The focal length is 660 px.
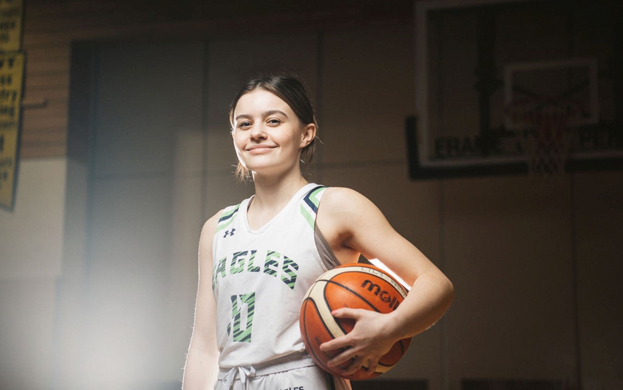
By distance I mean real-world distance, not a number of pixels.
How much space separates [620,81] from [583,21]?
670 mm

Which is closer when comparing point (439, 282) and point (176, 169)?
point (439, 282)

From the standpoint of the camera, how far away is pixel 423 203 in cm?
525

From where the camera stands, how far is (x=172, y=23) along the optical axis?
573 cm

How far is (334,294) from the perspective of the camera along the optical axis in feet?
4.64

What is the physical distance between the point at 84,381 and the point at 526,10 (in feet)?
15.6

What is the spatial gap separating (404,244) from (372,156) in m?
3.92

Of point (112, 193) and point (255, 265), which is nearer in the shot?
point (255, 265)

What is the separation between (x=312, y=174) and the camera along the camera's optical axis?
17.3ft

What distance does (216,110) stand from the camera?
5832 millimetres

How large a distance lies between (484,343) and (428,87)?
1.97m

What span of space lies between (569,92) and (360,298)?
4.03 m

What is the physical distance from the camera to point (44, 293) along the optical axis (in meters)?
5.59

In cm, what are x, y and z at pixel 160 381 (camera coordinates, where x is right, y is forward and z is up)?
(-125, 545, -154)

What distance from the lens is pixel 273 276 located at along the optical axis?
154cm

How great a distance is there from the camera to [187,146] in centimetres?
584

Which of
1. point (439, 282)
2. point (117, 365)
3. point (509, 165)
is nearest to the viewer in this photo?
point (439, 282)

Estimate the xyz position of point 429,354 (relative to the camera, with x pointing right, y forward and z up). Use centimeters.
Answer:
(90, 502, -122)

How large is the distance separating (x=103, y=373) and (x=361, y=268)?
4734 millimetres

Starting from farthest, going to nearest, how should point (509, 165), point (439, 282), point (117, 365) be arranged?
point (117, 365)
point (509, 165)
point (439, 282)

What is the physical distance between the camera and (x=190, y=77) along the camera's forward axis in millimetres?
5969

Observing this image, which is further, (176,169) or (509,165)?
(176,169)

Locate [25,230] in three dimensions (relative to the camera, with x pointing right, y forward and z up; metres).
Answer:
(-2.47, 5.69, -0.30)
